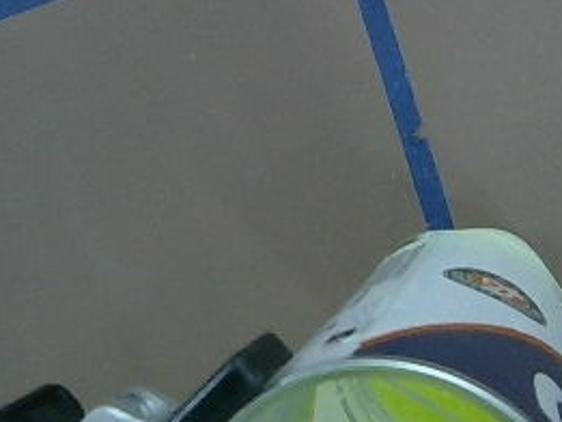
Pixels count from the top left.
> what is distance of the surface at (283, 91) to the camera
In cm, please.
Roughly 38.9 cm.
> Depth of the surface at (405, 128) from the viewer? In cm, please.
38.0 cm from the camera.
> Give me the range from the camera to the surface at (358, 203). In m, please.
Depth: 0.388 m.
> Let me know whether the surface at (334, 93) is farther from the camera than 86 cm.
No
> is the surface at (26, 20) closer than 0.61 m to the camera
Yes
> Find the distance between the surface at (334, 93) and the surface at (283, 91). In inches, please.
My estimate is 0.8 in.
